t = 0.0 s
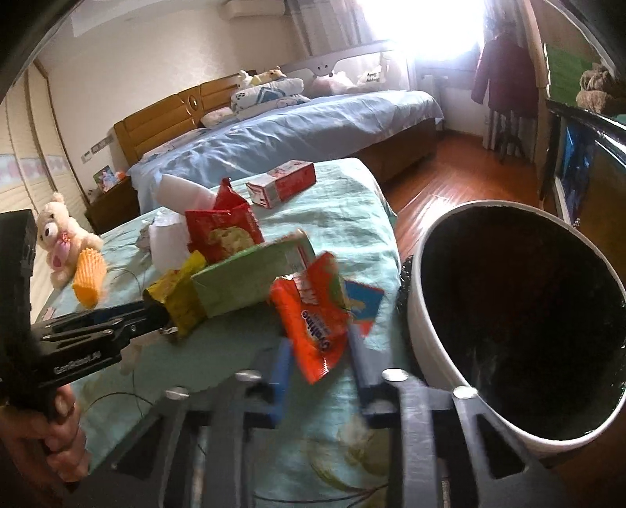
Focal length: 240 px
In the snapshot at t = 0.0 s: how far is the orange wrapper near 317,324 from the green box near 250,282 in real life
5 centimeters
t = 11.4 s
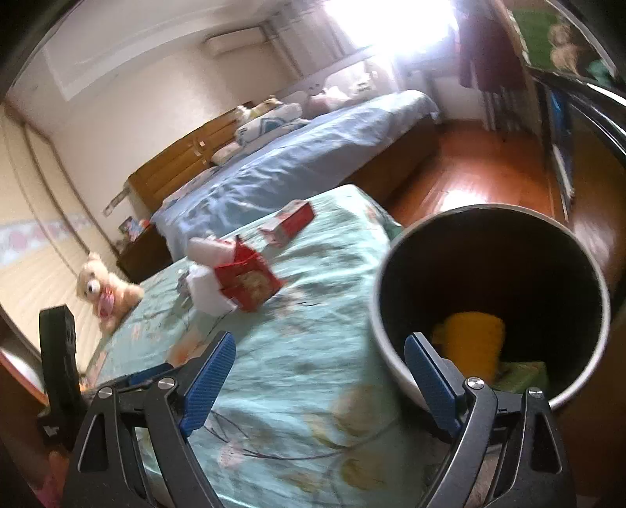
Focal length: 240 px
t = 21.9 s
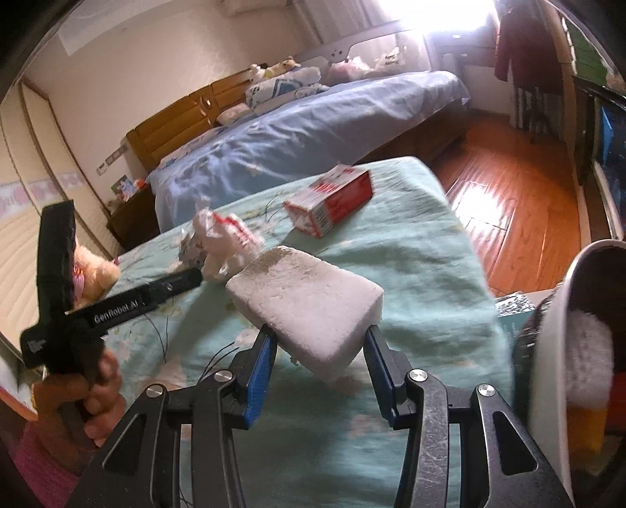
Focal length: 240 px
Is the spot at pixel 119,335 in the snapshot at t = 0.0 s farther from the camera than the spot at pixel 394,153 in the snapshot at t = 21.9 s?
Nope
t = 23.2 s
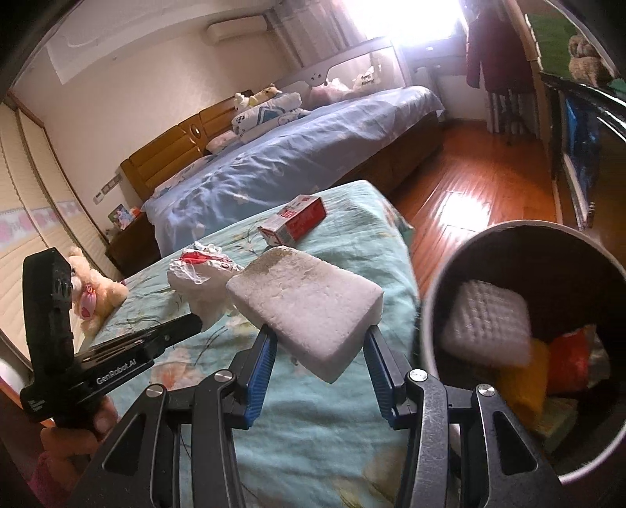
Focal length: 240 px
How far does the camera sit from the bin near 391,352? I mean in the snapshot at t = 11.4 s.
14 centimeters
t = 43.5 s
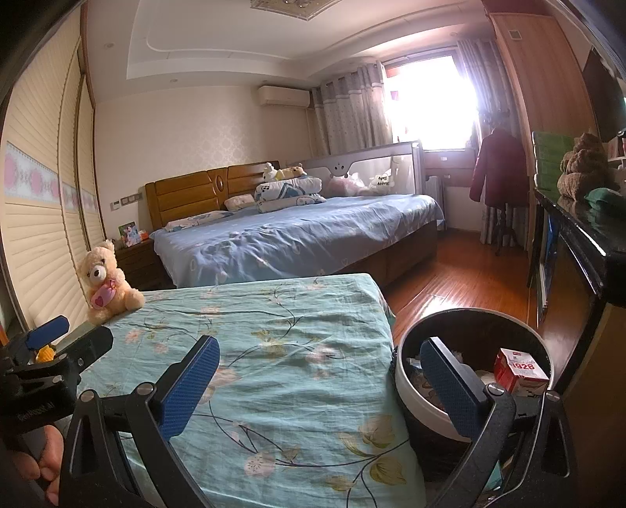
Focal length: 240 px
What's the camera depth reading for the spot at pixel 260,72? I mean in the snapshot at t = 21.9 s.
133 centimeters
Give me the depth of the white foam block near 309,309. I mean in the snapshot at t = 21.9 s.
11 centimeters
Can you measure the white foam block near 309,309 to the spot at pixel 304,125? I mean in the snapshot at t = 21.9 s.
63 centimeters
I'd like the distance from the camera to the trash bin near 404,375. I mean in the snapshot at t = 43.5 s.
21 centimeters
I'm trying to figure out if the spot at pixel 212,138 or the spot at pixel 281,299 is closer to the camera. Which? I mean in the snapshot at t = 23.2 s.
The spot at pixel 281,299
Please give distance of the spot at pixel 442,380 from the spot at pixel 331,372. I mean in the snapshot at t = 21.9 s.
6 centimeters
